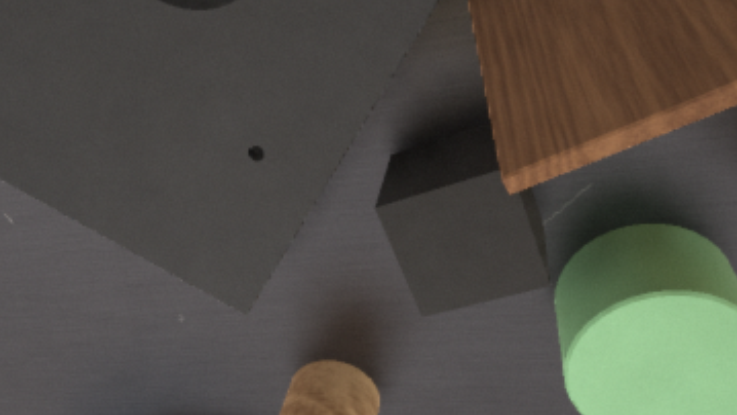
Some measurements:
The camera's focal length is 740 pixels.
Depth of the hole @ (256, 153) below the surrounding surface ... 4 millimetres
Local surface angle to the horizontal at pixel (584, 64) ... 74°
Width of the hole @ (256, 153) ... 4 millimetres
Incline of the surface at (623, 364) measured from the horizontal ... 0°
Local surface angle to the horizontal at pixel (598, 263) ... 90°
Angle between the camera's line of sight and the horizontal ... 62°
